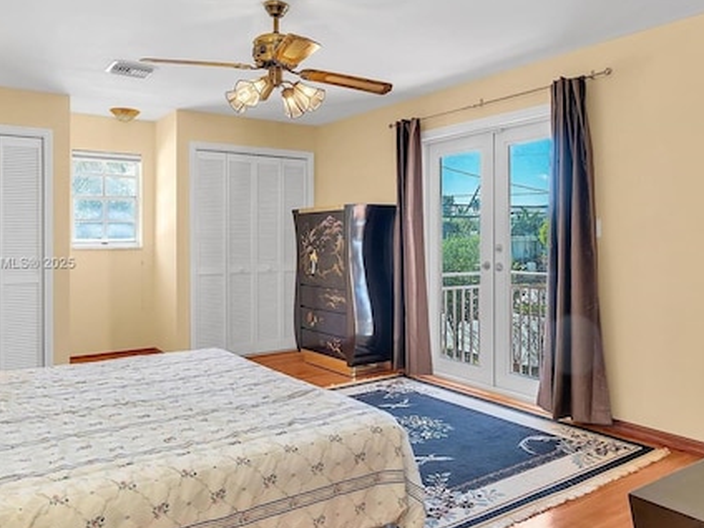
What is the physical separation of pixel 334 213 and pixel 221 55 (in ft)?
6.14

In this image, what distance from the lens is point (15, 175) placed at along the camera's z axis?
5.06 metres

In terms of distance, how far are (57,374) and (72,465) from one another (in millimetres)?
1353

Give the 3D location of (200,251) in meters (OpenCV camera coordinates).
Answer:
(-1.47, -0.12, 6.00)

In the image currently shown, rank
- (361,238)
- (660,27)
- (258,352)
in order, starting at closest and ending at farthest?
1. (660,27)
2. (361,238)
3. (258,352)

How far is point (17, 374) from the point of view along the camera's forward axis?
3154 millimetres

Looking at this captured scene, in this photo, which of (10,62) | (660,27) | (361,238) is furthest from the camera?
(361,238)

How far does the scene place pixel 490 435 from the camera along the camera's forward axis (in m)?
3.60

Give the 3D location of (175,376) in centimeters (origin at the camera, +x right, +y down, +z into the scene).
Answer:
(-87, 56, 306)

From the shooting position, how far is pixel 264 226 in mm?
6360

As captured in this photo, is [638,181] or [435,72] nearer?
[638,181]

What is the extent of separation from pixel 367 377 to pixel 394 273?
94cm

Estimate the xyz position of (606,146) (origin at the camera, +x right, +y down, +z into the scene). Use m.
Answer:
(1.59, -0.73, 3.66)

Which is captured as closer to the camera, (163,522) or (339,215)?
(163,522)

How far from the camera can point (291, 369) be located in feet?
18.5

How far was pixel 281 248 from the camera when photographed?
21.2ft

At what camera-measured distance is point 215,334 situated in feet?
19.9

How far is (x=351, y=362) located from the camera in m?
5.28

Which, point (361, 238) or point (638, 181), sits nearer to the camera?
point (638, 181)

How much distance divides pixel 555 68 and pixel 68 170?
156 inches

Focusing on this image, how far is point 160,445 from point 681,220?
2.92 metres

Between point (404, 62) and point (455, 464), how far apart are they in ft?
8.66

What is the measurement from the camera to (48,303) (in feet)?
17.1
